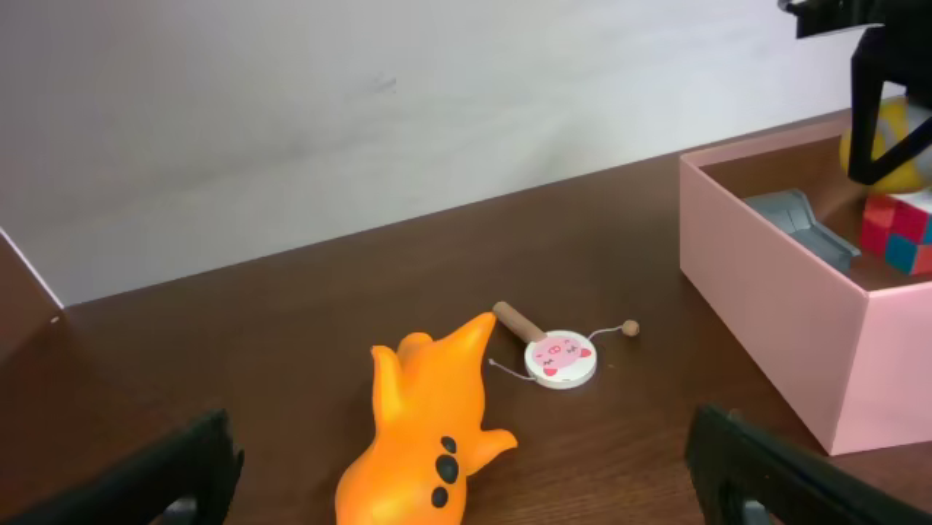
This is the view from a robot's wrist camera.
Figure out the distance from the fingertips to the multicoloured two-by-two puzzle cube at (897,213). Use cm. Approximately 39.3 cm.
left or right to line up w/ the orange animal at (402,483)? The orange animal at (402,483)? left.
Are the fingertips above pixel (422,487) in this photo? Yes.
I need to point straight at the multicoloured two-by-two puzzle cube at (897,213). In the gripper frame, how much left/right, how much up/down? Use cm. Move the gripper 30.5 cm right and 4.2 cm down.
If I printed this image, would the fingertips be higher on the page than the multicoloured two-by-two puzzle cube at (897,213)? No.
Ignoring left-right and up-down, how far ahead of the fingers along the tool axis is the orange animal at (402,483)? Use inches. Something like 3.1 in.
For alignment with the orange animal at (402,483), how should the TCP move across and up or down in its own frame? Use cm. The in-plane displacement from the gripper axis to the orange animal at (402,483) amounts to 2.9 cm left and 11.3 cm down.
